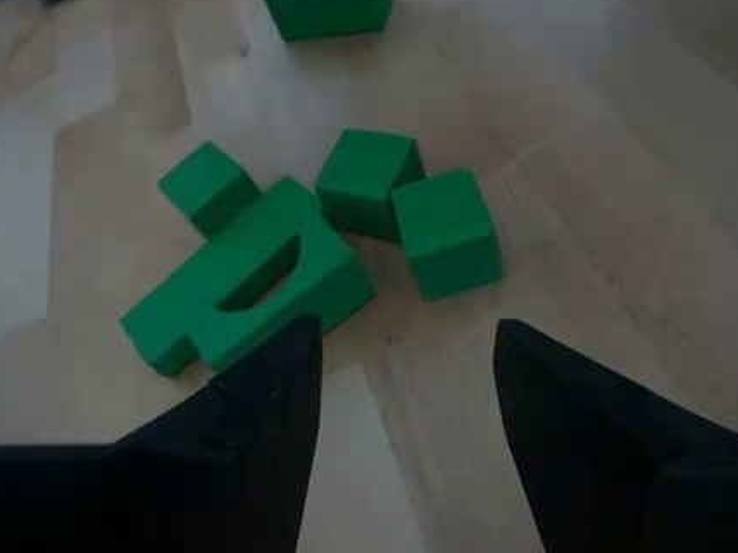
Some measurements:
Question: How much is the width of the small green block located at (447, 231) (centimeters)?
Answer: 2.9 centimeters wide.

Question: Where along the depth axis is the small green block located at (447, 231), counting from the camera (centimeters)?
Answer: The camera is 18.2 centimeters from the small green block located at (447, 231).

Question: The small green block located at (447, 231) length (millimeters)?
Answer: Around 40 millimeters, longest side.

